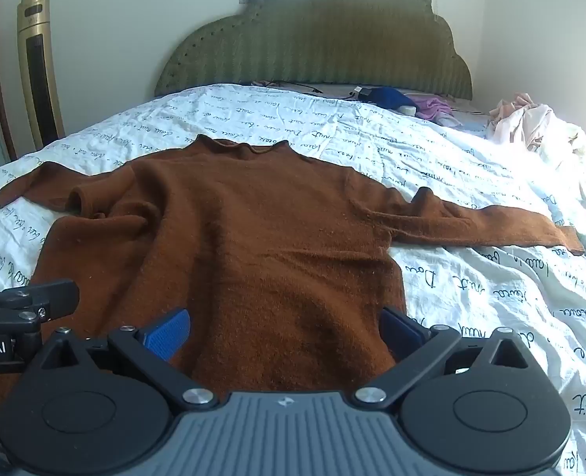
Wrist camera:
Distance of the surface at [249, 222] from the lens?
a. 140 mm b. 210 mm c. 313 mm d. 94 mm
Answer: c
Where along the depth axis is the surface at [398, 234], counting from the camera?
a. 308 mm b. 148 mm c. 1322 mm d. 638 mm
Answer: a
At what distance from the camera does the surface at [351, 11] appear?
a. 1105 mm b. 2230 mm
Answer: a
What's the camera depth reading for the surface at [223, 300]?
a. 811 mm b. 406 mm c. 204 mm d. 102 mm
Answer: c
Can you tell how far the surface at [484, 77] is from the camera?
a. 7768 mm b. 1670 mm c. 2788 mm d. 4654 mm
Answer: b
From this vantage point, how far off is the surface at [320, 248]?
a. 535 mm b. 294 mm
Answer: b
